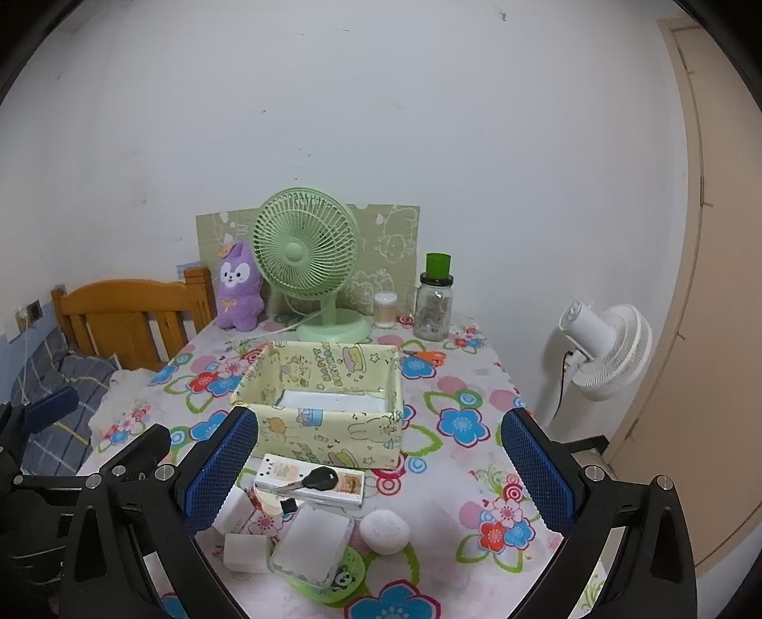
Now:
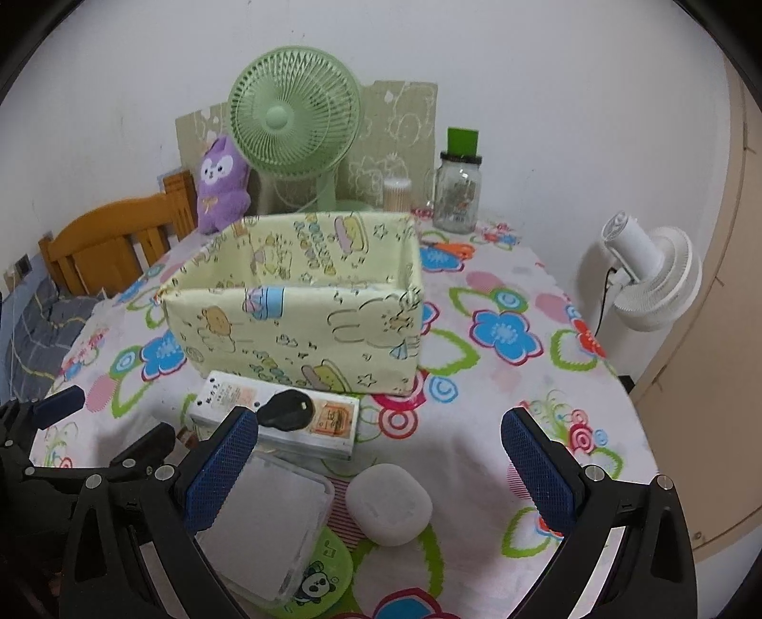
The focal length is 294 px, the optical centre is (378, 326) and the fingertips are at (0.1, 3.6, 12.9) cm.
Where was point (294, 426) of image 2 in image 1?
[326, 488]
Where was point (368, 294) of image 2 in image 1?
[371, 413]
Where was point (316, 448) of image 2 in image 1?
[341, 500]
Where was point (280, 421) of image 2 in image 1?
[317, 485]
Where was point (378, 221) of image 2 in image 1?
[373, 350]
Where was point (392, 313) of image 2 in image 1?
[385, 425]
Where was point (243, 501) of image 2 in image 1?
[298, 530]
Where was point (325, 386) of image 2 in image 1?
[342, 464]
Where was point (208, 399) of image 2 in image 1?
[267, 472]
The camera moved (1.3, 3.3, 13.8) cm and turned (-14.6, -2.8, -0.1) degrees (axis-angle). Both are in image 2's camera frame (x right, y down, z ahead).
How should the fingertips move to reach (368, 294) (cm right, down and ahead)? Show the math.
Match in image 1: (371, 413)
Lens distortion: too large to triangulate
Depth by eye ~ 16.7 cm
Right of the camera = (x - centre x) * depth / focal length = (368 - 378) * 16.7 / 294 = -0.6 cm
Down from the camera = (y - centre y) * depth / focal length = (294 - 326) * 16.7 / 294 = -1.8 cm
Offset = (right, down, depth) - fingertips = (-0.6, -1.8, 16.7) - (0.1, 3.6, 12.9) = (-0.7, -5.4, 3.8) cm
Would closing now pinch that exact spot? no
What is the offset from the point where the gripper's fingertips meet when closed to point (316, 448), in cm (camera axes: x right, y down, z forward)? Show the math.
Match in image 1: (341, 500)
Lens distortion: too large to triangulate
Depth by eye ~ 17.2 cm
Right of the camera ~ -3.9 cm
Down from the camera ~ 7.7 cm
Offset = (right, down, depth) - fingertips = (-3.9, 7.7, 17.2) - (0.1, 3.6, 12.9) = (-4.0, 4.1, 4.3) cm
Would closing now pinch that exact spot? no
